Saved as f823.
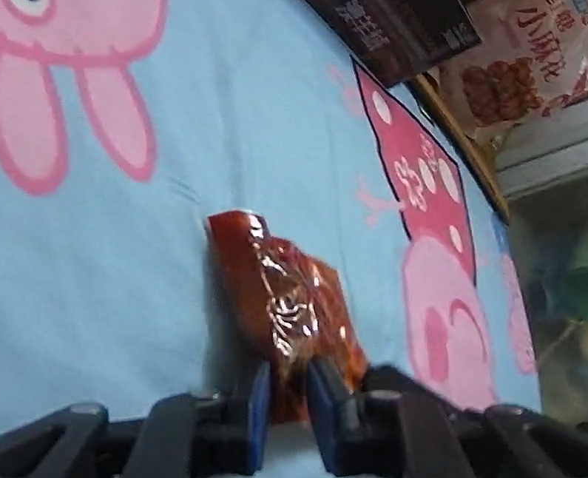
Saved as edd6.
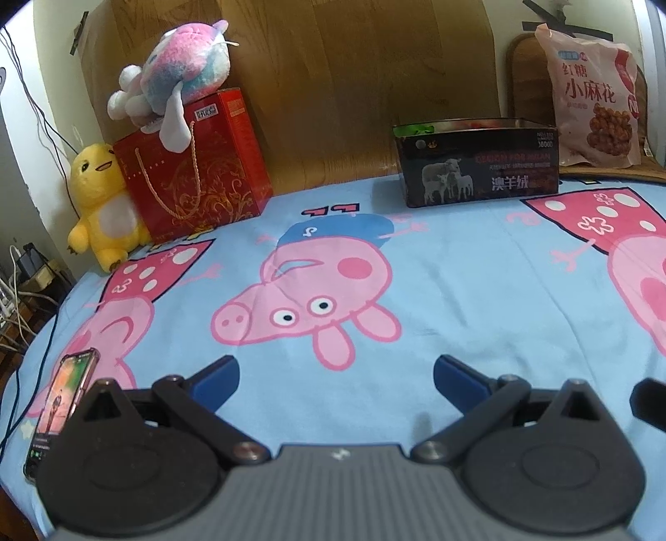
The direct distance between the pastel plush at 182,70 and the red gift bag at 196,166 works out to 5.6 inches.
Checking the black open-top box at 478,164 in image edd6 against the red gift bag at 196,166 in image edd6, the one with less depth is the black open-top box.
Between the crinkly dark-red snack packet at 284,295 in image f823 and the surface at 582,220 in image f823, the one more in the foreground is the crinkly dark-red snack packet at 284,295 in image f823.
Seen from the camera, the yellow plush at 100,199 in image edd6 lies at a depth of 14.4 inches.
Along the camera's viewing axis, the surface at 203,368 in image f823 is 6.1 inches out.
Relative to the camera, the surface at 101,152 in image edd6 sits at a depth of 13.8 inches.
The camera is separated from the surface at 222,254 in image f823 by 6.6 inches.
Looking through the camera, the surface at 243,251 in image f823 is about 6.5 inches away.
